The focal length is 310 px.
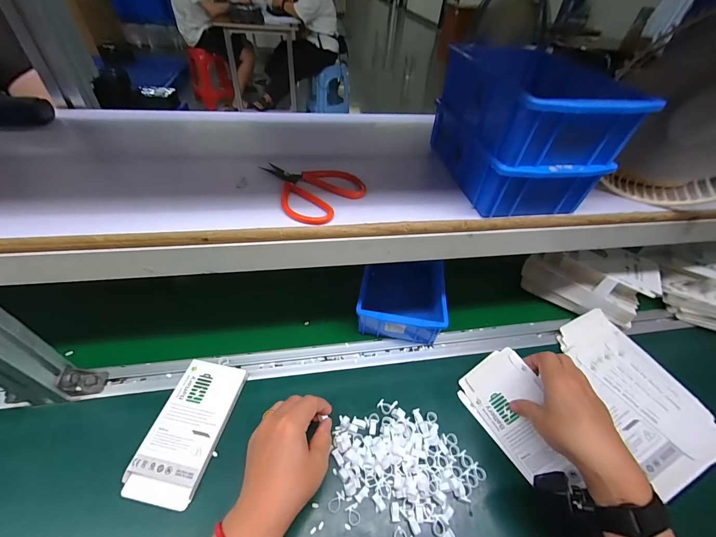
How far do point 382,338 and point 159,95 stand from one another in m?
2.629

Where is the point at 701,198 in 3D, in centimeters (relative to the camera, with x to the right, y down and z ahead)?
(40.7, -8.3, 36.9)

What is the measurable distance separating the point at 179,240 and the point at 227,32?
2477mm

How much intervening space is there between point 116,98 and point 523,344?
8.392 ft

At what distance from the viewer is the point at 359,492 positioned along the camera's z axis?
1.118ft

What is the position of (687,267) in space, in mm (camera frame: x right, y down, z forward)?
(555, -2, 524)

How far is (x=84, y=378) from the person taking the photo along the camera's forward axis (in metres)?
0.401

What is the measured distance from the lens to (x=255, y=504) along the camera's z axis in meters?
0.266

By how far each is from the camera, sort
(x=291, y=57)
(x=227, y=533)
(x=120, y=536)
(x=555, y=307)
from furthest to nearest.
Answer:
(x=291, y=57) → (x=555, y=307) → (x=120, y=536) → (x=227, y=533)

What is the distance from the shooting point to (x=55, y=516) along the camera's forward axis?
1.033 ft

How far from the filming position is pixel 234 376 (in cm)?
41.5

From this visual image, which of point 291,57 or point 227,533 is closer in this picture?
point 227,533

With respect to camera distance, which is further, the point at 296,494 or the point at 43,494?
the point at 43,494

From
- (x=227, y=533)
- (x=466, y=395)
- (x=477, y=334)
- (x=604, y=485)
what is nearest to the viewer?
(x=227, y=533)

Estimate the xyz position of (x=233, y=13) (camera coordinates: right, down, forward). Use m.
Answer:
(-0.814, -1.667, 2.037)

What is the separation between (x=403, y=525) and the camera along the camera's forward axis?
0.331 m

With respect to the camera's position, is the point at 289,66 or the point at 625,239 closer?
the point at 625,239

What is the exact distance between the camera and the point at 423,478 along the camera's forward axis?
35.1cm

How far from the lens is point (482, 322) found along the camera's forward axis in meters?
0.739

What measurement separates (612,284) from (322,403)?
48.4cm

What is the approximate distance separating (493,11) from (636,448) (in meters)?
1.128

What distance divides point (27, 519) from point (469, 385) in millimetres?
508

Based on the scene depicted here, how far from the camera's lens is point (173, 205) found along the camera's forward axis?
561 mm
